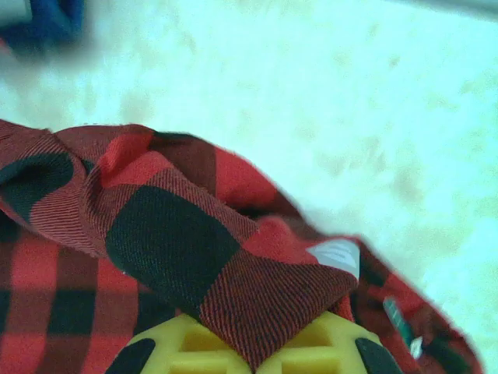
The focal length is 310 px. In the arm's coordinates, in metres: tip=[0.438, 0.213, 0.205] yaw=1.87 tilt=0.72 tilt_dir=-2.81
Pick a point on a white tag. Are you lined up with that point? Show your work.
White tag: at (19, 15)
Going straight down, the gripper lands at: (254, 285)
Gap right in the image ≈ -0.192 m
Gap up in the image ≈ 0.215 m
Image right, in the arm's axes = (cos(yaw), sin(yaw)) = (cos(1.87), sin(1.87)) = (-0.295, 0.956)
Image up, in the arm's axes = (-sin(yaw), cos(yaw)) = (-0.956, -0.295)
Move = gap right × image right + gap up × image up = -0.192 × (-0.295, 0.956) + 0.215 × (-0.956, -0.295) = (-0.149, -0.247) m
Target = tip + move = (0.438, 0.213) + (-0.149, -0.247) = (0.289, -0.034) m
Length of the move = √((-0.149)² + (-0.247)²) = 0.288 m
Lined up (within 0.02 m)? 0.288 ≥ 0.02, so no
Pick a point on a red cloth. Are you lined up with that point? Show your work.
Red cloth: at (168, 209)
Going straight down, the gripper lands at: (254, 285)
Gap right in the image ≈ -0.026 m
Gap up in the image ≈ 0.029 m
Image right, in the arm's axes = (cos(yaw), sin(yaw)) = (cos(1.87), sin(1.87)) = (-0.295, 0.956)
Image up, in the arm's axes = (-sin(yaw), cos(yaw)) = (-0.956, -0.295)
Move = gap right × image right + gap up × image up = -0.026 × (-0.295, 0.956) + 0.029 × (-0.956, -0.295) = (-0.020, -0.033) m
Target = tip + move = (0.438, 0.213) + (-0.020, -0.033) = (0.418, 0.180) m
Length of the move = √((-0.020)² + (-0.033)²) = 0.039 m
Lined up (within 0.02 m)? 0.039 ≥ 0.02, so no
